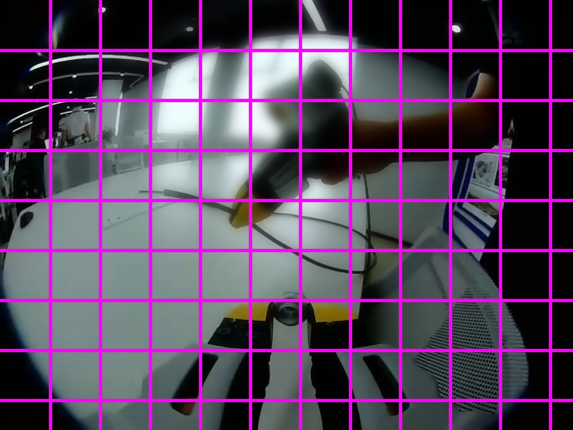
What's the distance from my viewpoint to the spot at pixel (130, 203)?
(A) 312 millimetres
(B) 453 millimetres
B

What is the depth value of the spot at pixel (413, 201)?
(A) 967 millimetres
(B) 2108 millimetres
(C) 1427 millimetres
B

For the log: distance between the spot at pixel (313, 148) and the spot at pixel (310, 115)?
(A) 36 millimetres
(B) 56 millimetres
A

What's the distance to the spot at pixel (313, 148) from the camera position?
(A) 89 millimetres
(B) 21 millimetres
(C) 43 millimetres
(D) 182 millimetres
D

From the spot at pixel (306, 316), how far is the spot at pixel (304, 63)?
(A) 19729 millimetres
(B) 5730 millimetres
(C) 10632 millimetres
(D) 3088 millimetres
D

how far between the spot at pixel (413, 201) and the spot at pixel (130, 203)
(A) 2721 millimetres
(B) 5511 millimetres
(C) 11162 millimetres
A

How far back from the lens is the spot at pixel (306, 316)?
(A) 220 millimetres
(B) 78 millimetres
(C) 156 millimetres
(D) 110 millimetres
D

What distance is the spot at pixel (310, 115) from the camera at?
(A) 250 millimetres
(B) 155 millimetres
B

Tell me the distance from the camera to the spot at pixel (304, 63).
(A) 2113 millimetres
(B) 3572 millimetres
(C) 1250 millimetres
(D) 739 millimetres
A

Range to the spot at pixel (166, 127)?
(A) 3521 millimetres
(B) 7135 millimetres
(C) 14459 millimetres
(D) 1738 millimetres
A

